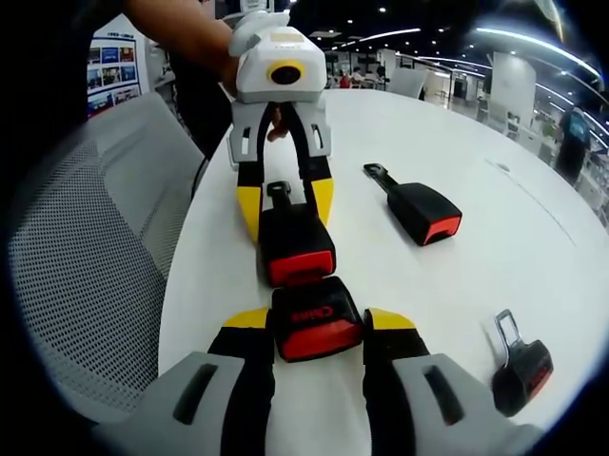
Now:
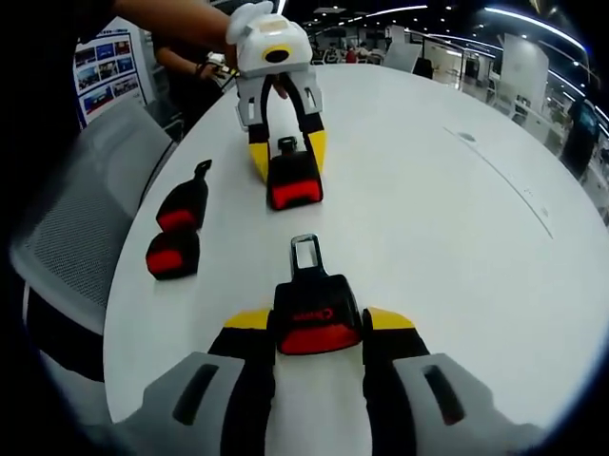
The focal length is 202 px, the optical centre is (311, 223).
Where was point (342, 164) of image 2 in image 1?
hidden
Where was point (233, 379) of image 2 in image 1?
on the gripper
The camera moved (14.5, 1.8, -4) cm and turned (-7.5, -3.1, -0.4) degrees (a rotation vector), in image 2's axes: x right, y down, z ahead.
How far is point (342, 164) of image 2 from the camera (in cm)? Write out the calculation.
In image 1: hidden, so can't triangulate
Estimated depth ≈ 24.2 cm
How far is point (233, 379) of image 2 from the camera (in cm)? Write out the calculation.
In image 1: it moves with the camera, so can't triangulate
Estimated depth ≈ 4.6 cm
